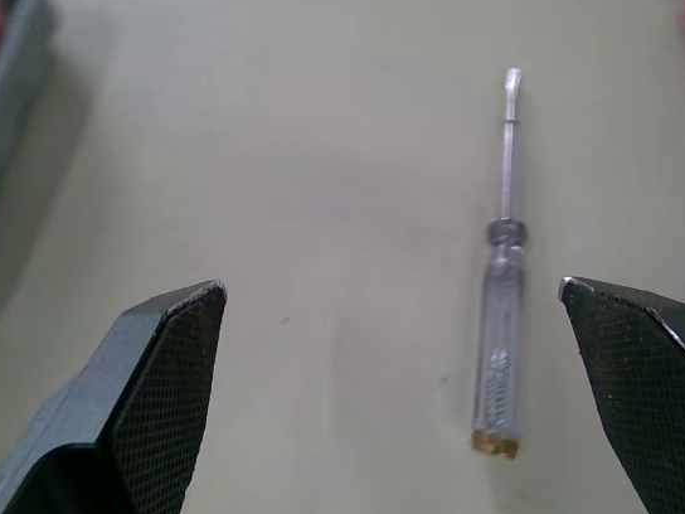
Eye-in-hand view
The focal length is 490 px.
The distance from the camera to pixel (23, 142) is 0.158 m.
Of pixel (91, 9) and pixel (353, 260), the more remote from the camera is pixel (91, 9).
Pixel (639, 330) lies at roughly 0.075 m from the camera.
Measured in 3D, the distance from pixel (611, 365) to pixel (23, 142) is 0.175 m.
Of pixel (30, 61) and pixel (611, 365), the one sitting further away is pixel (30, 61).
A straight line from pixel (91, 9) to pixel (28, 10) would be 0.020 m long.
